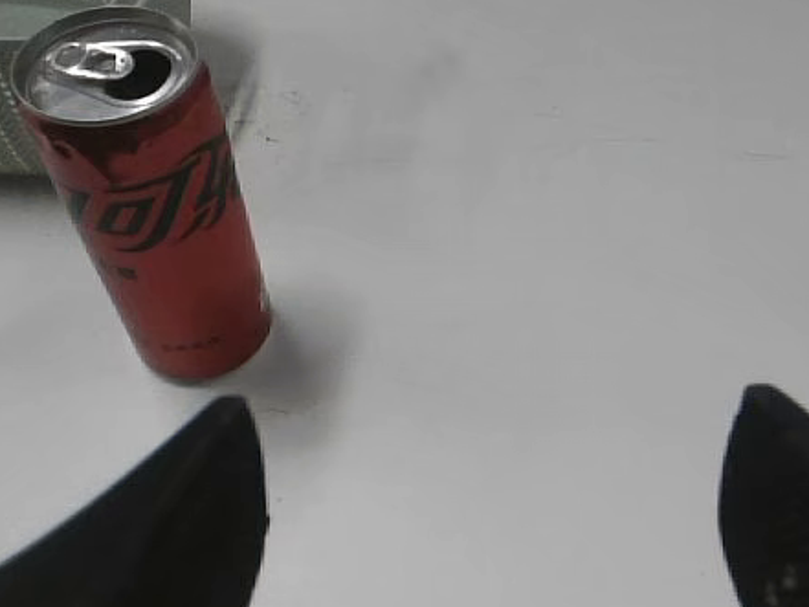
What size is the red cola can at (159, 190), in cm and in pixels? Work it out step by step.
Actual size ~ 14.2 cm
Edge pixels: (79, 14), (238, 364)
Apparent size = sqrt((238 - 79)**2 + (364 - 14)**2) = 384 px
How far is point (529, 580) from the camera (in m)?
0.312
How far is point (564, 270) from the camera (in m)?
0.403
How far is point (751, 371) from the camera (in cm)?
37.3
